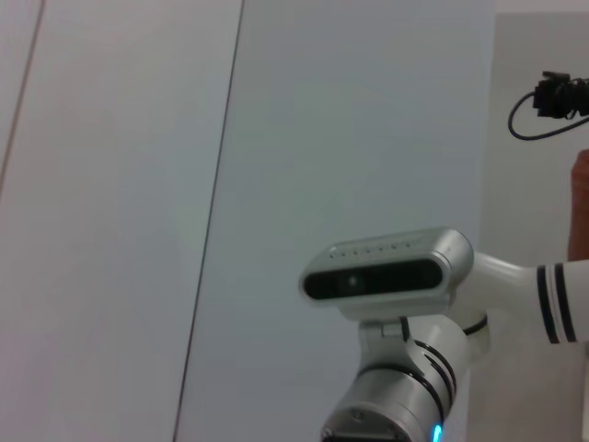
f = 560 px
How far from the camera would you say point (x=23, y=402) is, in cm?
Roughly 46.6 centimetres.
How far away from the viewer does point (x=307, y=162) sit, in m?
0.780 metres from the camera.
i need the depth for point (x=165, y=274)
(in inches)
Roughly 26.1 inches from the viewpoint.
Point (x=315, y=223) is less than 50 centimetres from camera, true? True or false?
False
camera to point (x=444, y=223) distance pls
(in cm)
Depth: 74.0 centimetres.
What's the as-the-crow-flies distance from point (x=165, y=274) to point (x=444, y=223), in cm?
Best guess: 36.4 centimetres.
